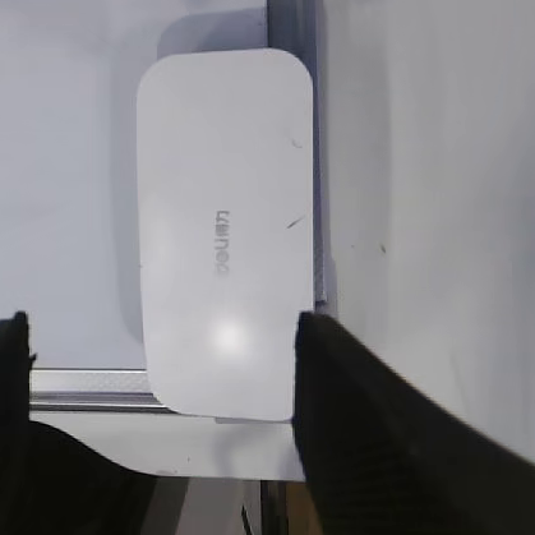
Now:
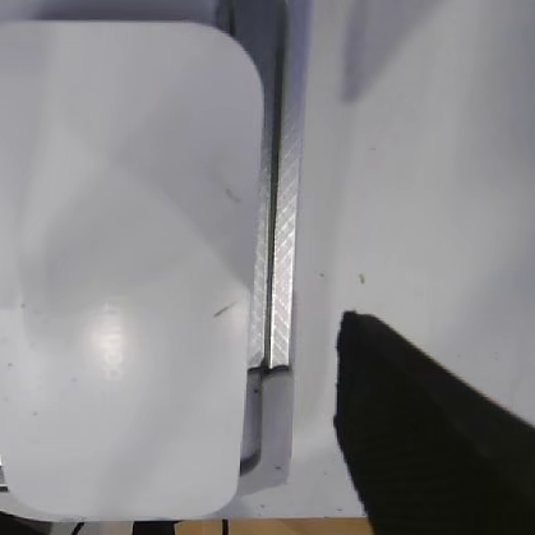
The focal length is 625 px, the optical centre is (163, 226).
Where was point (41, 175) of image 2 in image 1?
[167, 138]
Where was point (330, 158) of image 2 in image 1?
[356, 151]
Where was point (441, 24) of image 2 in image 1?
[418, 59]
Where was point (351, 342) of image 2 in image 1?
on the gripper
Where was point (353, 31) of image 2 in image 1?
[361, 66]
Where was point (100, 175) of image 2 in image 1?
[202, 136]
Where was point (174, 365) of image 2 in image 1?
[247, 268]
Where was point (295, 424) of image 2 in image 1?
hidden
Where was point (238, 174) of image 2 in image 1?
[285, 131]
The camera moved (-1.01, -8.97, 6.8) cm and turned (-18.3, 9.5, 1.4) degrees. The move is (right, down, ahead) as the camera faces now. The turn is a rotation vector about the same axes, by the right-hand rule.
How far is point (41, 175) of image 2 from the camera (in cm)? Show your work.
Same point in image 1: (167, 138)
Lens distortion: small
Without the rotation = (167, 138) rotated by (18.3, -9.5, -1.4) degrees = (51, -85)
Parallax in y = -85 − 175 = -260 px
Pixels from centre = -85 − 226 = -311 px
Depth = (focal length × move down − pixels from centre × move ahead) ÷ parallax = (625 × (-8.97) − (-311) × 6.8) ÷ (-260) = (-5606.25 − (-2114.8)) ÷ (-260) = -3491.45 ÷ (-260) = 13.4 cm
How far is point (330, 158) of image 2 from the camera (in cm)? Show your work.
Same point in image 1: (356, 151)
Lens distortion: small
Without the rotation = (356, 151) rotated by (18.3, -9.5, -1.4) degrees = (255, -64)
Parallax in y = -64 − 158 = -222 px
Pixels from centre = -64 − 226 = -290 px
Depth = (focal length × move down − pixels from centre × move ahead) ÷ parallax = (625 × (-8.97) − (-290) × 6.8) ÷ (-222) = (-5606.25 − (-1972)) ÷ (-222) = -3634.25 ÷ (-222) = 16.4 cm
